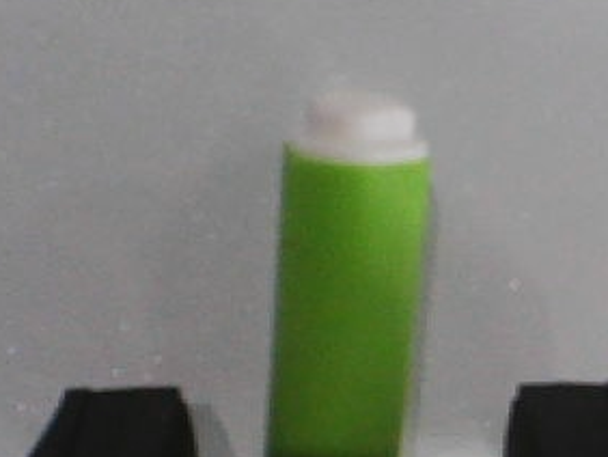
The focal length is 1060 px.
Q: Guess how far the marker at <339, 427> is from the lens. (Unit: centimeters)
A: 11.8 centimeters
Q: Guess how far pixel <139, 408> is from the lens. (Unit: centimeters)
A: 10.7 centimeters
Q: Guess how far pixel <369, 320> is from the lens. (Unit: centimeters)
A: 11.5 centimeters
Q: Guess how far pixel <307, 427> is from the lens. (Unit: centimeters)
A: 11.9 centimeters
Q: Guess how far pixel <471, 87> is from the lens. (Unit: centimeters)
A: 11.4 centimeters
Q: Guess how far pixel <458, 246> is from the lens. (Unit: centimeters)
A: 11.9 centimeters
